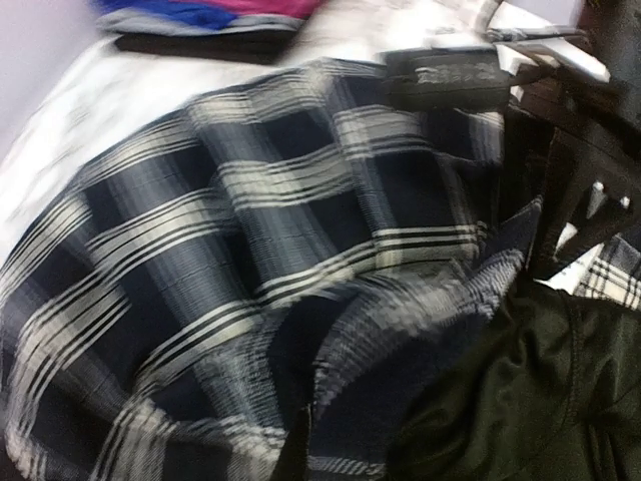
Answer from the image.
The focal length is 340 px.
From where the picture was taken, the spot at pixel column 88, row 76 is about 26.7 centimetres away.
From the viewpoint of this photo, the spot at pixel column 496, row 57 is 10.5 centimetres away.
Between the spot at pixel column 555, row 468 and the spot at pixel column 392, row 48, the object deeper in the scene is the spot at pixel column 392, row 48.
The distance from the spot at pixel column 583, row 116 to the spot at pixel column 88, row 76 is 41.4 centimetres.
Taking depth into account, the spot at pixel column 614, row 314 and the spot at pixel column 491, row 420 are 8.5 centimetres apart.
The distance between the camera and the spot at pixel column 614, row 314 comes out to 12.3 centimetres.
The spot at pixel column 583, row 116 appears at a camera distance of 10.1 centimetres.
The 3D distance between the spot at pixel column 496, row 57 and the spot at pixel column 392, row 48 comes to 19.7 centimetres.
